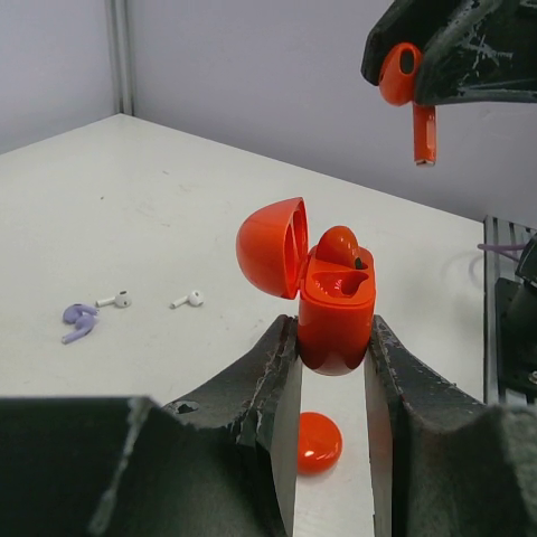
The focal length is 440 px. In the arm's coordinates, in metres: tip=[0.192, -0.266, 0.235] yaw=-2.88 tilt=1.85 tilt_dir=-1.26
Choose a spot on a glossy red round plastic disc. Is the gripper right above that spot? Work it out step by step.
Glossy red round plastic disc: pixel (319, 435)
Going straight down, the gripper lands at: (334, 325)
Offset right in the picture ≈ 0.020 m, ignoring height (the point only appears left of the landing spot because of the viewpoint)
Offset up in the picture ≈ 0.097 m, ignoring height (the point only appears below the landing spot because of the viewpoint)
Picture right, in the arm's axes = (cos(yaw), sin(yaw)) = (cos(-2.88), sin(-2.88)) = (-0.966, -0.259)
Picture up, in the arm's axes = (-sin(yaw), cos(yaw)) = (0.259, -0.966)
Move = offset right · picture right + offset up · picture up = 0.020 · (-0.966, -0.259) + 0.097 · (0.259, -0.966) = (0.006, -0.099) m
Target = tip + move = (0.192, -0.266) + (0.006, -0.099) = (0.198, -0.365) m
Length of the move = √(0.006² + (-0.099)²) = 0.099 m
Lined up (within 0.02 m)? 0.099 ≥ 0.02, so no
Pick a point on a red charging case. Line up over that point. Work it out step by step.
Red charging case: pixel (337, 301)
Going straight down, the gripper lands at: (334, 325)
Offset right in the picture ≈ -0.004 m
Offset up in the picture ≈ -0.026 m, ignoring height (the point only appears above the landing spot because of the viewpoint)
Picture right, in the arm's axes = (cos(yaw), sin(yaw)) = (cos(-2.88), sin(-2.88)) = (-0.966, -0.259)
Picture up, in the arm's axes = (-sin(yaw), cos(yaw)) = (0.259, -0.966)
Move = offset right · picture right + offset up · picture up = -0.004 · (-0.966, -0.259) + (-0.026) · (0.259, -0.966) = (-0.003, 0.026) m
Target = tip + move = (0.192, -0.266) + (-0.003, 0.026) = (0.189, -0.240) m
Length of the move = √((-0.003)² + 0.026²) = 0.026 m
Lined up already (within 0.02 m)? 0.026 ≥ 0.02, so no
